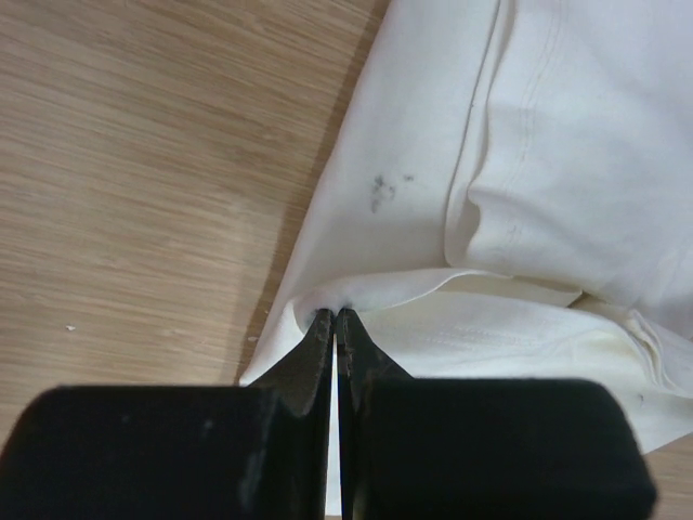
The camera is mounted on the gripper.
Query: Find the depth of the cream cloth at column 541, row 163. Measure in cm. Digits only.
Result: 17.3
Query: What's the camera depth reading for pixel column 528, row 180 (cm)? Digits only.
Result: 17.6
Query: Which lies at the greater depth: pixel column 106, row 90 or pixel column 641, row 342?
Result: pixel column 641, row 342
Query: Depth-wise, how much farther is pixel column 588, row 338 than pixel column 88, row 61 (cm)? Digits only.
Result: 6.8
